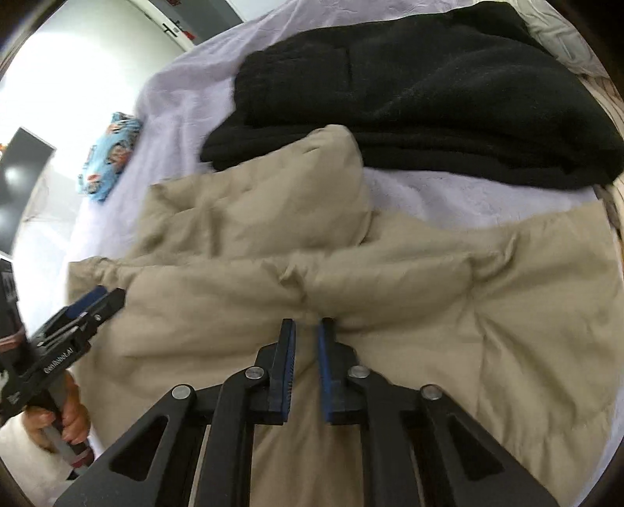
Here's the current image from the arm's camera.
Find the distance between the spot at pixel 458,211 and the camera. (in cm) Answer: Maybe 15 cm.
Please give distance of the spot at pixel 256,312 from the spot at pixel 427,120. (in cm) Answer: Just about 19 cm.
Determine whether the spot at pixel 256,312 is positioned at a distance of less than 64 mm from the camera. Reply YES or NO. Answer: NO
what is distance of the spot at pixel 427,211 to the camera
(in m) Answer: It's about 0.16 m away.
